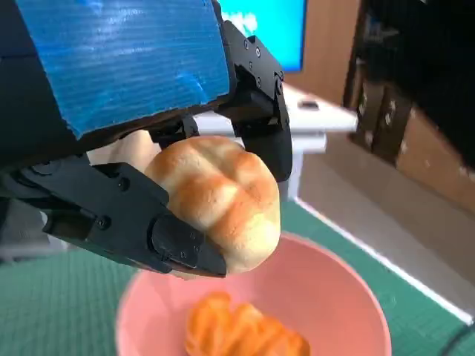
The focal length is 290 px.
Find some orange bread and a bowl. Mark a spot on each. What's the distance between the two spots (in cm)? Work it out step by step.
Orange bread: pixel (245, 334), depth ~ 22.5 cm
Bowl: pixel (337, 289), depth ~ 26.9 cm
Difference in the image plane ~ 8.9 cm
Depth difference = 26.9 - 22.5 = 4.4 cm
Distance = sqrt(difference in the image plane**2 + depth difference**2) = sqrt(8.9**2 + 4.4**2) = 9.9 cm
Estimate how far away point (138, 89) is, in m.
0.06
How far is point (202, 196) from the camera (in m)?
0.13
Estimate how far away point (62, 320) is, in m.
0.30
